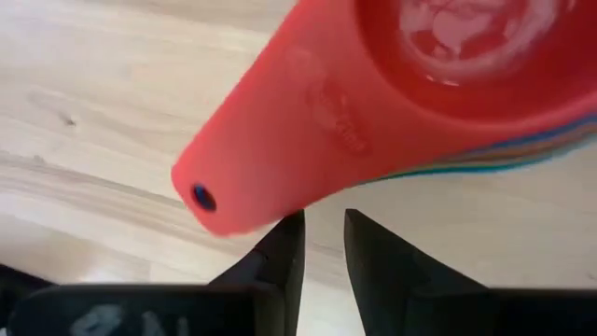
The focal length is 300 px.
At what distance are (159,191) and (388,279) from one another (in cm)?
14.2

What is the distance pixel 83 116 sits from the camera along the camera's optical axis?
0.552 feet

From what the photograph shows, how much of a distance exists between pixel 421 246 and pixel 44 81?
0.722ft

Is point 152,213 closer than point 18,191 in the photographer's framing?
Yes

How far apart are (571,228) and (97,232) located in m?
0.250

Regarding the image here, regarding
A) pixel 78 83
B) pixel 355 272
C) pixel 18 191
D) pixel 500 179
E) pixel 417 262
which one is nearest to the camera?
pixel 417 262

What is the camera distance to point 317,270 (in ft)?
0.529

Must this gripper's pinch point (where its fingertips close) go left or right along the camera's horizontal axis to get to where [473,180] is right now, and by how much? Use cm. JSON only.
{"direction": "right", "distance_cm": 6.5}

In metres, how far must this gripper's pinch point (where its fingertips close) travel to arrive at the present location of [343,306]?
0.079

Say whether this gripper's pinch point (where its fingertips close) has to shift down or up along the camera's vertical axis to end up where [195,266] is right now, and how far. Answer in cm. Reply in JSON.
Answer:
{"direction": "down", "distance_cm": 4.0}

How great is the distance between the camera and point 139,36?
0.486 feet

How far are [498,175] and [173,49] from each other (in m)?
0.159

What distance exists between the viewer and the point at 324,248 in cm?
15.7

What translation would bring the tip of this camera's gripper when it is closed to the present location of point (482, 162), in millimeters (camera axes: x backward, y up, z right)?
(-20, 20, 68)

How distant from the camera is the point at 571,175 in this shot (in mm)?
122

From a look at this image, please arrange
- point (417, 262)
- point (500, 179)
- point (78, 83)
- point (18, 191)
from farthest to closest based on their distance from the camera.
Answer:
point (18, 191) > point (78, 83) > point (500, 179) > point (417, 262)

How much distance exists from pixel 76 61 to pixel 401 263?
186 mm

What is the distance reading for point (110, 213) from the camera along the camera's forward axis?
0.183m

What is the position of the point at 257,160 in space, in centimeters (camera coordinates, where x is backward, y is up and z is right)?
(-8.7, 0.2, -1.2)

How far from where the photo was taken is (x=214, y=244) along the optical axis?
17.1 cm

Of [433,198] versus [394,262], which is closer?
[394,262]

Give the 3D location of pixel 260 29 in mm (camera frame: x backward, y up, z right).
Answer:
(-135, 61, -17)

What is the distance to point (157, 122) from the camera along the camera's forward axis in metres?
0.159

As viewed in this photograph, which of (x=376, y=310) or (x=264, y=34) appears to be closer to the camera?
(x=376, y=310)

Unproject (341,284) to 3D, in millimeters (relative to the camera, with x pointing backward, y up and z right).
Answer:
(-160, -62, 22)

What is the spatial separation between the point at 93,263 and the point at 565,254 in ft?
0.855

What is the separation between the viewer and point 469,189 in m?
0.133
